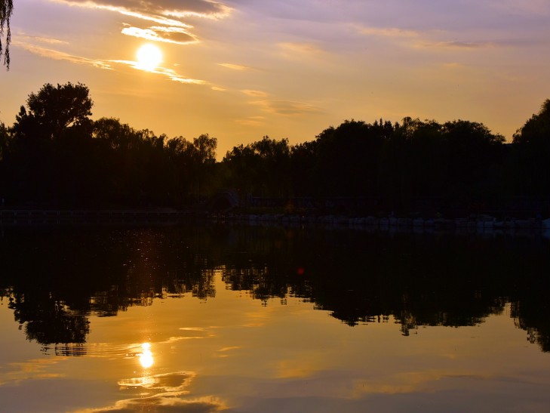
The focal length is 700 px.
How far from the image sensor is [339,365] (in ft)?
42.7

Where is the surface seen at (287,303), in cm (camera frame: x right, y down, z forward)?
(36, 287, 2068)

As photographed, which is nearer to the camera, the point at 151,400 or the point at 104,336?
the point at 151,400

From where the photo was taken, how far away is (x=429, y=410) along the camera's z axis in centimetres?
1049

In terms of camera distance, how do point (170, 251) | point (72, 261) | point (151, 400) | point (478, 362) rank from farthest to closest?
point (170, 251), point (72, 261), point (478, 362), point (151, 400)

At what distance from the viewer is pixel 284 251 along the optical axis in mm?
42020

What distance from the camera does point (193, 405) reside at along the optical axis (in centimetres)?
1049

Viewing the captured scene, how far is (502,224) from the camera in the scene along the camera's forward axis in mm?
71479

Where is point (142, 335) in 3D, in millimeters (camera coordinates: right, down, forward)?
(-2949, 2882, 15498)

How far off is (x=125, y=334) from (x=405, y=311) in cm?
783

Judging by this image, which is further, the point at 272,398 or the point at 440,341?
the point at 440,341

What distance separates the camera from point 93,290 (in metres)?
22.8

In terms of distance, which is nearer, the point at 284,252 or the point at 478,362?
the point at 478,362

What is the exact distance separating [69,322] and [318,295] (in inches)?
324

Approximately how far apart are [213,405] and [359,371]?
10.7 ft

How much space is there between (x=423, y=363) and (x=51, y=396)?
6762 mm

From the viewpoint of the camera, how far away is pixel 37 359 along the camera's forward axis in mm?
13255

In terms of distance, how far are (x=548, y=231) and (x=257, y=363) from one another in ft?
195

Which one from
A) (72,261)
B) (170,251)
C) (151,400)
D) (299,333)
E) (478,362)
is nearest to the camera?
(151,400)

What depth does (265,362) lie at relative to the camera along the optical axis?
1325cm

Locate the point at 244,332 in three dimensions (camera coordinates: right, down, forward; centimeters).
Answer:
(-72, 293, 1618)

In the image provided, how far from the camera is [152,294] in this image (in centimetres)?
2233

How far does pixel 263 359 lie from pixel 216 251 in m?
28.9
